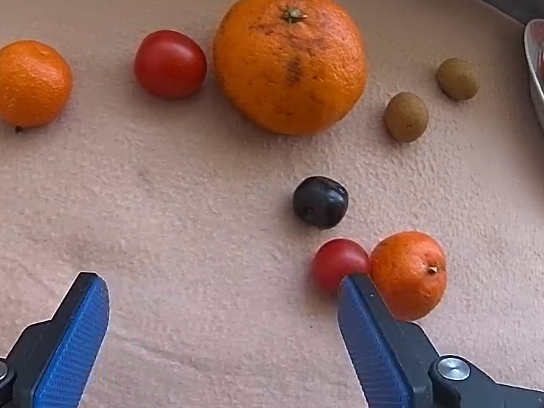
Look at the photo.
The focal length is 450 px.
Question: If the arm must stay on the far side of the small mandarin at pixel (28, 82) from the dark plum, which side of the small mandarin at pixel (28, 82) should it be on, right or left?
Answer: left

Question: As the camera sees it, on which side, right or left, is the small mandarin at pixel (28, 82) free to be touched without a sideways swipe also catching the dark plum?
Answer: left

